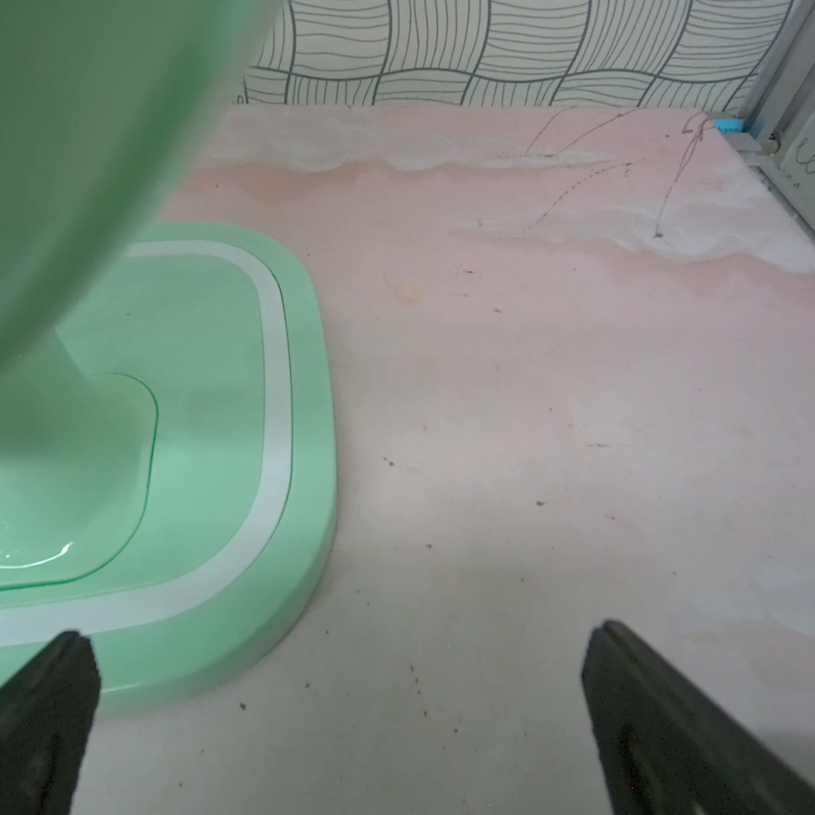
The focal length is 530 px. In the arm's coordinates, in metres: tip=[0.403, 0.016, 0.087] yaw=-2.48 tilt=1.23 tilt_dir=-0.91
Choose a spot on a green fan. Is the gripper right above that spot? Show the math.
Green fan: pixel (223, 462)
Where the gripper would land: (335, 738)
Offset right in the picture ≈ -0.038 m
Offset up in the picture ≈ 0.067 m
Picture right, in the arm's axes = (cos(yaw), sin(yaw)) = (cos(-2.48), sin(-2.48)) = (-0.789, -0.614)
Picture up, in the arm's axes = (-sin(yaw), cos(yaw)) = (0.614, -0.789)
Move = offset right * picture right + offset up * picture up = -0.038 * (-0.789, -0.614) + 0.067 * (0.614, -0.789) = (0.071, -0.030) m
New position = tip + move = (0.403, 0.016) + (0.071, -0.030) = (0.474, -0.014) m
Distance to move = sqrt(0.071^2 + (-0.030)^2) = 0.077 m
Lined up (within 0.02 m)? 0.077 >= 0.02, so no
